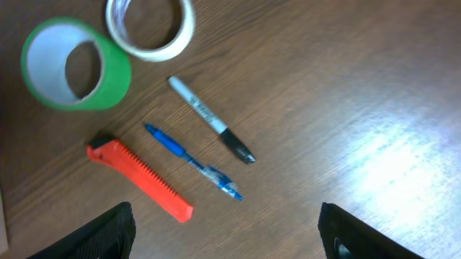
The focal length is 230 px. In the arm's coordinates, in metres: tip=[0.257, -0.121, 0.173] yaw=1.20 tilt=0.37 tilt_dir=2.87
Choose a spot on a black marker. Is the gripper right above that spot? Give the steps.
Black marker: at (233, 142)
Going straight down, the gripper lands at: (234, 150)
Gap right in the image ≈ -0.002 m
Gap up in the image ≈ 0.008 m
Image right, in the arm's axes = (cos(yaw), sin(yaw)) = (cos(1.20), sin(1.20)) = (0.362, 0.932)
Image up, in the arm's axes = (-sin(yaw), cos(yaw)) = (-0.932, 0.362)
Move = gap right × image right + gap up × image up = -0.002 × (0.362, 0.932) + 0.008 × (-0.932, 0.362) = (-0.008, 0.001) m
Goal = tip + move = (0.257, -0.121) + (-0.008, 0.001) = (0.249, -0.120) m
Length of the move = √((-0.008)² + 0.001²) = 0.008 m
Lined up (within 0.02 m)? 0.008 < 0.02, so yes
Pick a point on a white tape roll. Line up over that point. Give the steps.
White tape roll: at (157, 55)
Going straight down, the gripper lands at: (234, 150)
Gap right in the image ≈ -0.085 m
Gap up in the image ≈ 0.104 m
Image right, in the arm's axes = (cos(yaw), sin(yaw)) = (cos(1.20), sin(1.20)) = (0.362, 0.932)
Image up, in the arm's axes = (-sin(yaw), cos(yaw)) = (-0.932, 0.362)
Move = gap right × image right + gap up × image up = -0.085 × (0.362, 0.932) + 0.104 × (-0.932, 0.362) = (-0.128, -0.042) m
Goal = tip + move = (0.257, -0.121) + (-0.128, -0.042) = (0.129, -0.163) m
Length of the move = √((-0.128)² + (-0.042)²) = 0.135 m
Already lined up (within 0.02 m)? 0.135 ≥ 0.02, so no
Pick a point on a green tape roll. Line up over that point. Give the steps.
Green tape roll: at (63, 32)
Going straight down, the gripper lands at: (234, 150)
Gap right in the image ≈ -0.180 m
Gap up in the image ≈ 0.124 m
Image right, in the arm's axes = (cos(yaw), sin(yaw)) = (cos(1.20), sin(1.20)) = (0.362, 0.932)
Image up, in the arm's axes = (-sin(yaw), cos(yaw)) = (-0.932, 0.362)
Move = gap right × image right + gap up × image up = -0.180 × (0.362, 0.932) + 0.124 × (-0.932, 0.362) = (-0.181, -0.123) m
Goal = tip + move = (0.257, -0.121) + (-0.181, -0.123) = (0.076, -0.244) m
Length of the move = √((-0.181)² + (-0.123)²) = 0.219 m
Already lined up (within 0.02 m)? 0.219 ≥ 0.02, so no
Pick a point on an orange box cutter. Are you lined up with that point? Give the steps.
Orange box cutter: at (108, 151)
Going straight down, the gripper lands at: (234, 150)
Gap right in the image ≈ -0.146 m
Gap up in the image ≈ -0.004 m
Image right, in the arm's axes = (cos(yaw), sin(yaw)) = (cos(1.20), sin(1.20)) = (0.362, 0.932)
Image up, in the arm's axes = (-sin(yaw), cos(yaw)) = (-0.932, 0.362)
Move = gap right × image right + gap up × image up = -0.146 × (0.362, 0.932) + (-0.004) × (-0.932, 0.362) = (-0.049, -0.138) m
Goal = tip + move = (0.257, -0.121) + (-0.049, -0.138) = (0.208, -0.259) m
Length of the move = √((-0.049)² + (-0.138)²) = 0.146 m
Lined up (within 0.02 m)? 0.146 ≥ 0.02, so no
